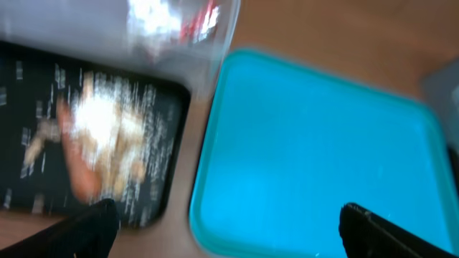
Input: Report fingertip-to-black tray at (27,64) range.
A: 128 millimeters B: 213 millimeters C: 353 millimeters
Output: C
